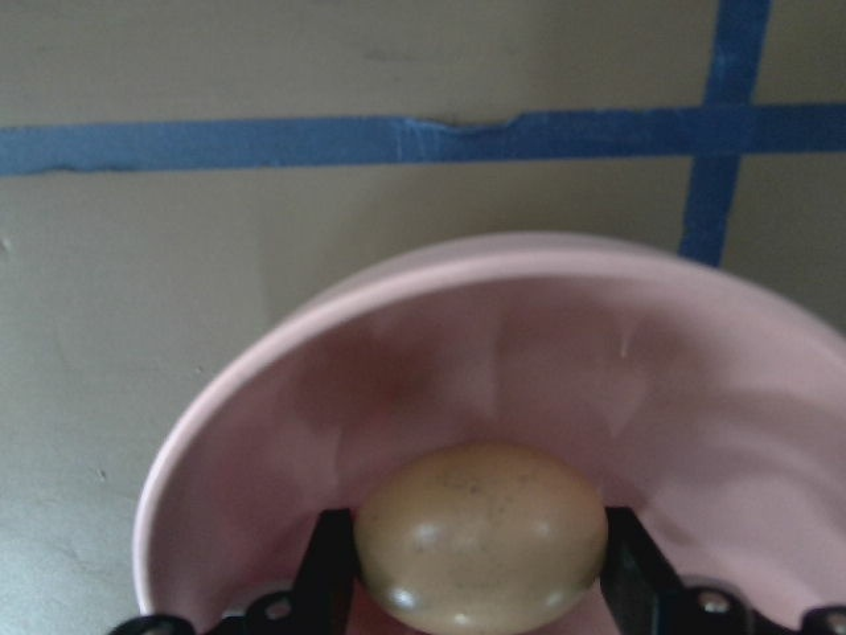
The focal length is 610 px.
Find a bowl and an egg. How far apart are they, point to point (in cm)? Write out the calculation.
Bowl: pixel (662, 373), depth ≈ 13.1 cm
Egg: pixel (480, 541), depth ≈ 12.9 cm
Offset across the image ≈ 5.3 cm
Depth offset = 13.1 − 12.9 = 0.2 cm
Straight-line distance = √(offset across the image² + depth offset²) = √(5.3² + 0.2²) = 5.3 cm
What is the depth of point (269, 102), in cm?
12.2
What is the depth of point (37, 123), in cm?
12.4
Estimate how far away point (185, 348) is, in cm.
14.8
